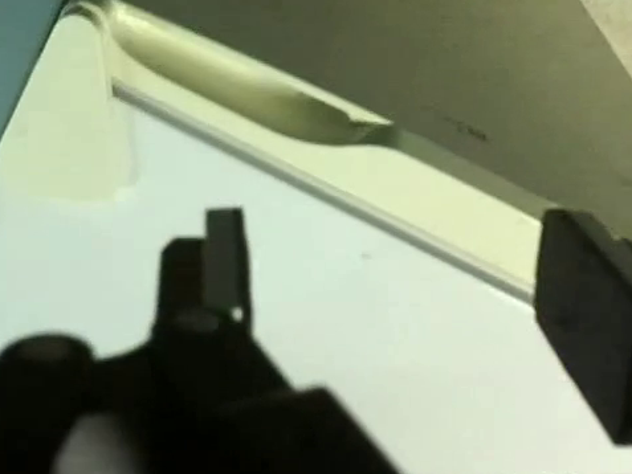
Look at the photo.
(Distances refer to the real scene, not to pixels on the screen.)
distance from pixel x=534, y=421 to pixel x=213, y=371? About 21.4 inches
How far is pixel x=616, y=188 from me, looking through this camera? About 25.4 inches
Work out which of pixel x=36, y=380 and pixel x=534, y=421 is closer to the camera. Pixel x=36, y=380
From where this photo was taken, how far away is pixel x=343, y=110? About 21.0 inches
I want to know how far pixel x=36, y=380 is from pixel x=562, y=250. About 3.6 inches
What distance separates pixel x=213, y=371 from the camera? About 4.6 inches
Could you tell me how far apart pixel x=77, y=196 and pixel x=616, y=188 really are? About 13.5 inches
